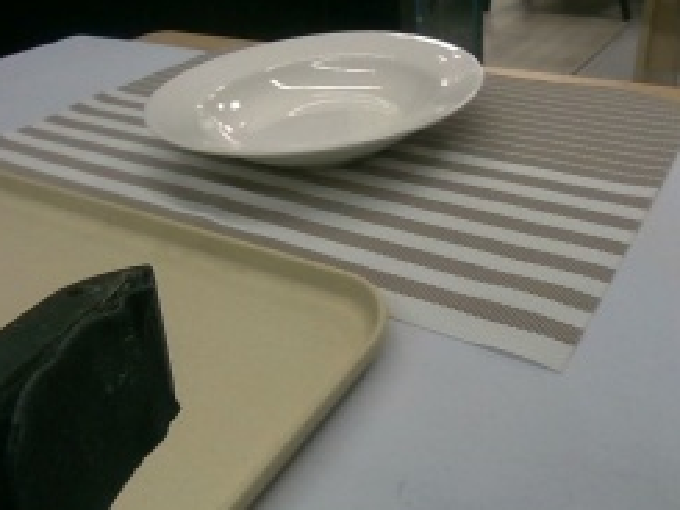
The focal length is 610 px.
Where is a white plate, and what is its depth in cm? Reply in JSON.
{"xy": [303, 101], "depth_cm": 43.1}
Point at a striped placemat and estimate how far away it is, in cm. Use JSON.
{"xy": [484, 220], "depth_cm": 31.0}
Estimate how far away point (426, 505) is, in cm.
18.5
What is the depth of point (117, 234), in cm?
31.4
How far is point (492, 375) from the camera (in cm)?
22.6
